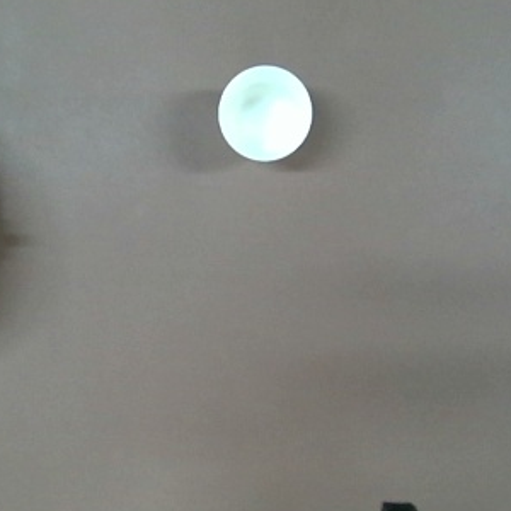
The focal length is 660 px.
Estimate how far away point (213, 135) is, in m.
0.625
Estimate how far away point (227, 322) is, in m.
0.650
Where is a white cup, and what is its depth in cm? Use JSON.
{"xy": [264, 109], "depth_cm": 57.5}
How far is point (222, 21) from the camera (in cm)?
61.0
